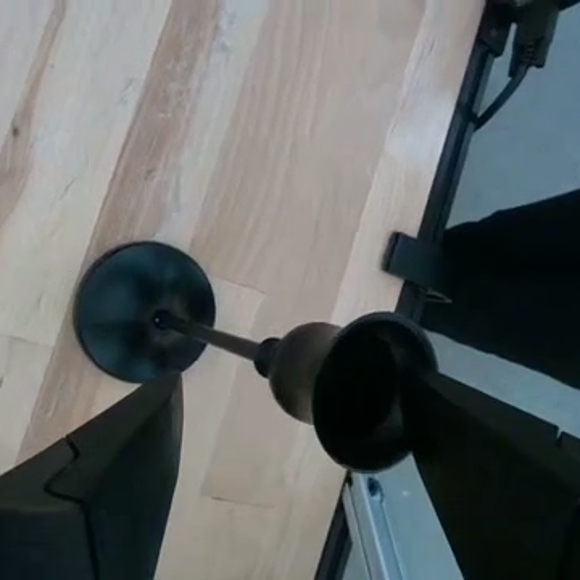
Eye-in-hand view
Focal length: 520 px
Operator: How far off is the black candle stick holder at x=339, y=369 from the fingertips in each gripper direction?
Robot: Right 11 mm; up 2 mm; forward 4 mm
